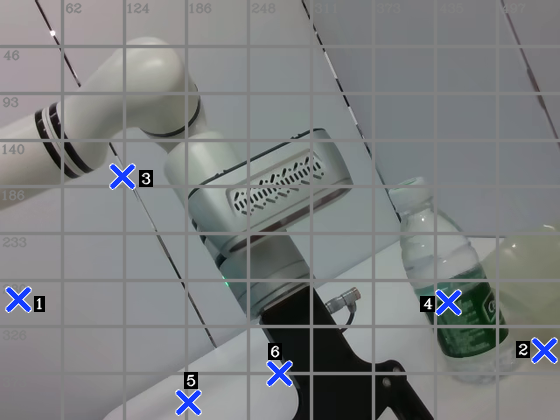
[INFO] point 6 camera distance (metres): 0.655
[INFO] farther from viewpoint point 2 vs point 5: point 5
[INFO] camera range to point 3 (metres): 0.837
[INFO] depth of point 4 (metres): 0.432
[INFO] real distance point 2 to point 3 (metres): 0.635
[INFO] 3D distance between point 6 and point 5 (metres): 0.137
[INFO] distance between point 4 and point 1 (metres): 0.639
